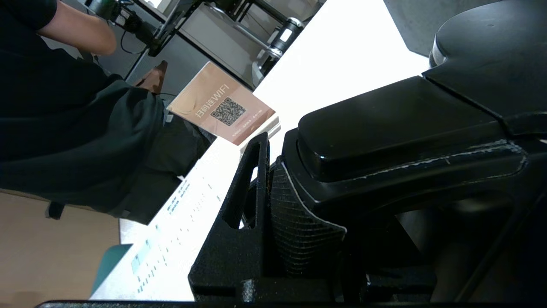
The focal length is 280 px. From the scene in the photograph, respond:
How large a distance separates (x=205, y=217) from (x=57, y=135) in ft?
1.29

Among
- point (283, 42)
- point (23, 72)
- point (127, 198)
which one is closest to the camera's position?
point (23, 72)

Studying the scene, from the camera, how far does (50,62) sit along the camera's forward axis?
606 mm

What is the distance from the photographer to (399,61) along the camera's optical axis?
0.38m

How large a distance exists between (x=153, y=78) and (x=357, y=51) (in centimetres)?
100.5

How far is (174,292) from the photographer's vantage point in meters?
0.50

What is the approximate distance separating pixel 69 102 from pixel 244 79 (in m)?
1.35

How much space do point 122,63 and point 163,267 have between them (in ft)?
3.63

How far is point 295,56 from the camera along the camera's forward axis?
521 millimetres

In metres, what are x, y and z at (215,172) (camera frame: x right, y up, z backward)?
(-0.115, -0.031, -0.554)

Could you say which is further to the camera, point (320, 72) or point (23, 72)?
point (23, 72)

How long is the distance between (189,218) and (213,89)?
27.3 centimetres

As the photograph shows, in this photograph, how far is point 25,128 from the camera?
0.56 metres

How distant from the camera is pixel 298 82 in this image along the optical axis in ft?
1.60

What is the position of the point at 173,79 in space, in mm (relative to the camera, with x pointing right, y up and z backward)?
(-570, 437, -1579)

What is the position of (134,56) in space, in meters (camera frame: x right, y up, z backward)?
(-0.649, 0.468, -1.295)

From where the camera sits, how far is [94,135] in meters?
0.66

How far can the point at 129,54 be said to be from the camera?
1.28 metres

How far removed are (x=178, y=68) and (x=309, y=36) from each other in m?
1.24

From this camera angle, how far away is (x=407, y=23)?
323mm

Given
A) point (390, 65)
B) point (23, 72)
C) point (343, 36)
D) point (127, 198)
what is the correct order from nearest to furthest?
point (390, 65)
point (343, 36)
point (23, 72)
point (127, 198)

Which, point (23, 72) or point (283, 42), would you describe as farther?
point (283, 42)

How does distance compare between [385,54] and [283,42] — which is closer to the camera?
[385,54]
